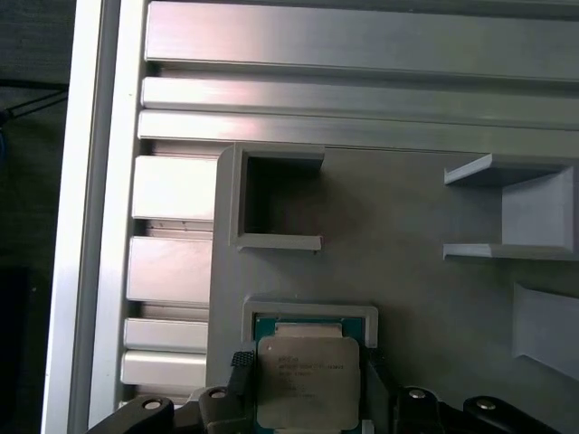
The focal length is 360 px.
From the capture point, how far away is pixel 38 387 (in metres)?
1.010

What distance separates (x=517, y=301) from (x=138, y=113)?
204mm

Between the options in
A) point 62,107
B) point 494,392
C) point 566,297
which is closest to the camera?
point 566,297

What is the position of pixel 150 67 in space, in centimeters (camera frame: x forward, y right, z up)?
(18.3, -7.0, 7.9)

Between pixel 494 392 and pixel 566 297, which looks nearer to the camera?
pixel 566 297

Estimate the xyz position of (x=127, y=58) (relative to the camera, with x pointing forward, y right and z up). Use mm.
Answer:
(180, -81, 82)

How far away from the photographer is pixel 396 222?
16.8 centimetres

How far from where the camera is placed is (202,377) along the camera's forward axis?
0.562ft

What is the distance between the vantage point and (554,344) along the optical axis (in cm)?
14.3

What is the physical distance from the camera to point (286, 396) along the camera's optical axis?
0.146 metres

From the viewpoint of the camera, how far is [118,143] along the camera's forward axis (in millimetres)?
178

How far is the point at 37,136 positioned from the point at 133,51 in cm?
112.4

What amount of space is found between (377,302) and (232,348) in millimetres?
69

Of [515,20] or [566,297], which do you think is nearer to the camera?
[566,297]

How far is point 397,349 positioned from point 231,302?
0.079 meters

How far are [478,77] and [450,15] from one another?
0.034 meters

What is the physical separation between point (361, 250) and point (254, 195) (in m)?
0.056

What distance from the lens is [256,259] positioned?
6.55 inches

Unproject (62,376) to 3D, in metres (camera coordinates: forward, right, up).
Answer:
(0.172, -0.109, -0.076)

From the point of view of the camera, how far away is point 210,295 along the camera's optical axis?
6.52 inches

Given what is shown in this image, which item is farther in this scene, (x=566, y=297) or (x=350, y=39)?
(x=350, y=39)

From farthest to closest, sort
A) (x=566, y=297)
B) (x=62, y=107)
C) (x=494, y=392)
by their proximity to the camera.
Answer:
(x=62, y=107) > (x=494, y=392) > (x=566, y=297)

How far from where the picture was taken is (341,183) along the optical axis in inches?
6.65
